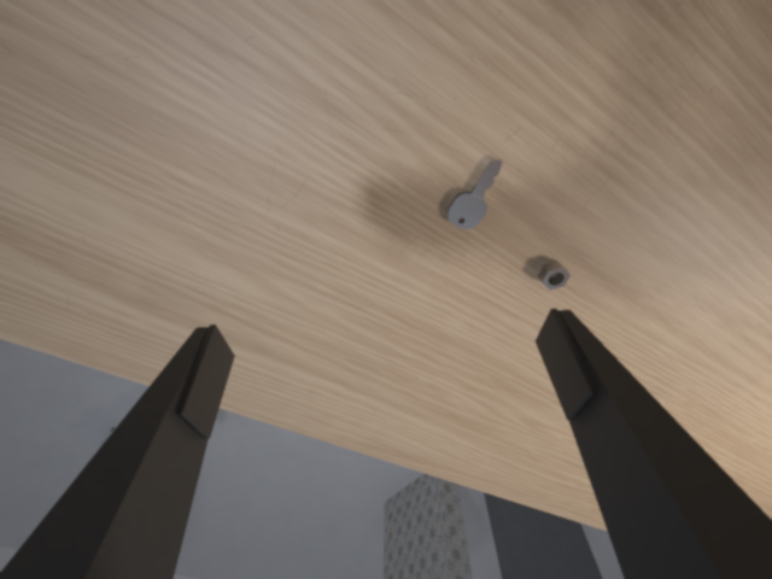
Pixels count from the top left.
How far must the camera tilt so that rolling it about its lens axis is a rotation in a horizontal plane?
36°
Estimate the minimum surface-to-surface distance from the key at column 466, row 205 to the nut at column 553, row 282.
0.058 metres
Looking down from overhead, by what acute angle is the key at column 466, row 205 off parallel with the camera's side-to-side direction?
64°
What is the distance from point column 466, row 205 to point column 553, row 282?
0.085 metres
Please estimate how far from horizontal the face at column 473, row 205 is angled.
0°
